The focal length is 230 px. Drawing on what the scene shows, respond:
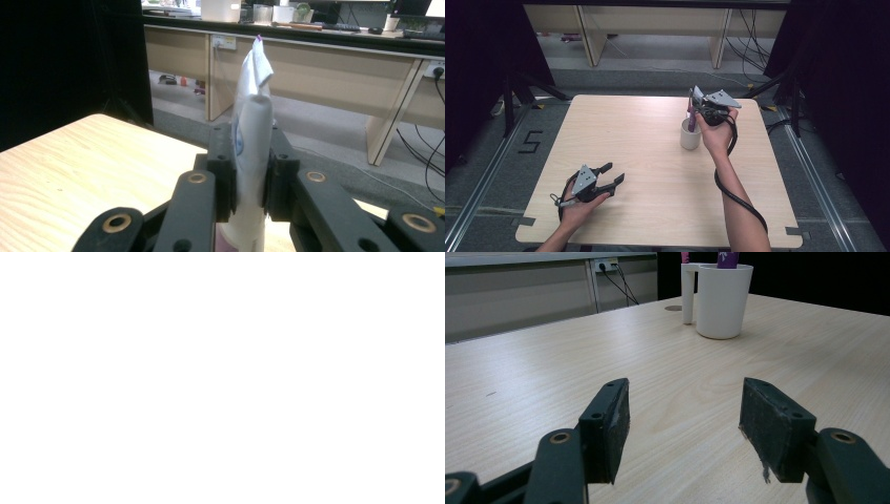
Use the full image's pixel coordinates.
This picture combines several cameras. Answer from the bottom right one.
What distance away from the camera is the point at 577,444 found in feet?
0.210

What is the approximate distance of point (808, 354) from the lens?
30.0 cm

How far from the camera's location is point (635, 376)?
255 mm

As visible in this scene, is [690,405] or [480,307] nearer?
[690,405]

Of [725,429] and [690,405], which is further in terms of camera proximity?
[690,405]

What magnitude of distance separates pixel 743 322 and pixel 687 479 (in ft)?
1.105

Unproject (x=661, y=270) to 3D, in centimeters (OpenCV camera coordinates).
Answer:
(-3.6, -65.2, 137.3)

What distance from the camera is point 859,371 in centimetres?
26.1

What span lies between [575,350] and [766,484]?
0.280 m

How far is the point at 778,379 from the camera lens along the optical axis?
246 mm

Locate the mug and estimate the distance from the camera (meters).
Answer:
(724, 300), 0.308 meters

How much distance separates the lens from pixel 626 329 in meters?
0.386

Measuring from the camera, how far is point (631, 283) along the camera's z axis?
1.670 m

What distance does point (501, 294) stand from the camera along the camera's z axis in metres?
1.227

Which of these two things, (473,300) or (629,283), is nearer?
(473,300)

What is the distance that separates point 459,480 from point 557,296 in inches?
62.95

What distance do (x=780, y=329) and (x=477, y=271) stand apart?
4.705 ft

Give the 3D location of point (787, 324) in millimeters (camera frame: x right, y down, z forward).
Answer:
(214, -97, 405)
